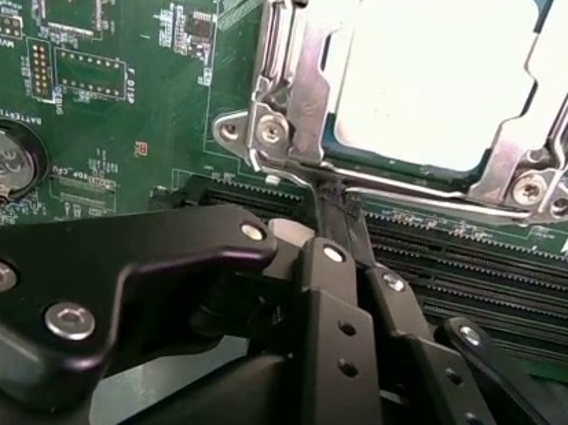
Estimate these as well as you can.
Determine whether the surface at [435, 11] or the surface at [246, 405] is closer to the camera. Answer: The surface at [246, 405].
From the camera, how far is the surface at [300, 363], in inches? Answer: About 3.3 inches.
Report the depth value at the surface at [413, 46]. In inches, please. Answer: About 5.1 inches.
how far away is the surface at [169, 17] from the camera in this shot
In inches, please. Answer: About 5.6 inches.
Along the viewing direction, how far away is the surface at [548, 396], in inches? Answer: About 4.2 inches.
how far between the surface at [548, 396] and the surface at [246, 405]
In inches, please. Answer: About 2.6 inches.
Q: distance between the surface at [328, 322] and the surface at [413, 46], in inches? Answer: About 2.8 inches.
